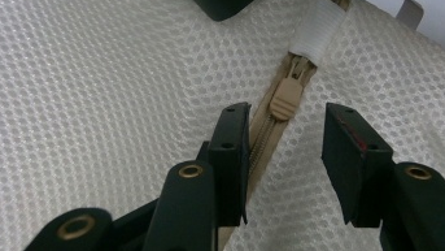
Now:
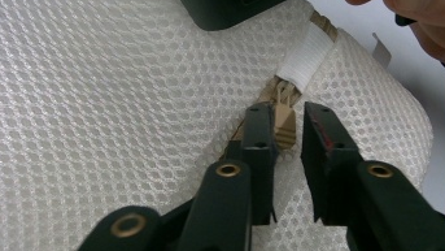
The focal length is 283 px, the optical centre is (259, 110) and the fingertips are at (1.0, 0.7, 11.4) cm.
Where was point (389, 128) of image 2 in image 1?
[416, 90]
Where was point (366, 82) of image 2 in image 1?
[384, 46]
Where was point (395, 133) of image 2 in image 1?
[423, 95]
